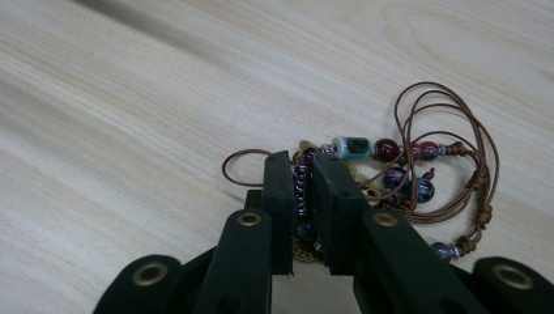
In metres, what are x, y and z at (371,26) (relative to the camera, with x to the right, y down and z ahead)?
(0.049, -0.067, 0.145)

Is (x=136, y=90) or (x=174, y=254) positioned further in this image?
(x=136, y=90)

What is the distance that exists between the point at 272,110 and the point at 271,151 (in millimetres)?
19

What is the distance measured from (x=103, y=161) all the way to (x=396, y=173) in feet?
0.389

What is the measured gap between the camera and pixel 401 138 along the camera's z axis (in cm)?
12.6

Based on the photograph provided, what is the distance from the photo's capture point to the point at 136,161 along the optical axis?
0.120 metres

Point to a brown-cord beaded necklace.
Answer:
(405, 170)

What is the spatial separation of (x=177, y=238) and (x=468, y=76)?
6.02 inches

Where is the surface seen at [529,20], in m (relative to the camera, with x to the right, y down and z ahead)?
(0.134, -0.072, 0.150)

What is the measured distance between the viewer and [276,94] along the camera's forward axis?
0.131 meters

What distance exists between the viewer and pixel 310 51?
13.9cm

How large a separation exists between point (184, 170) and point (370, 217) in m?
0.079

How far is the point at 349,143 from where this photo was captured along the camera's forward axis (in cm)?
9.6

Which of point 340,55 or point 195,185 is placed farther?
point 340,55

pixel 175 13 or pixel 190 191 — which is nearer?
pixel 190 191

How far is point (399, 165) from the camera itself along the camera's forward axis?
114mm

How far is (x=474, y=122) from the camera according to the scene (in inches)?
4.90

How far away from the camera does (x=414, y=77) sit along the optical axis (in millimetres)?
136
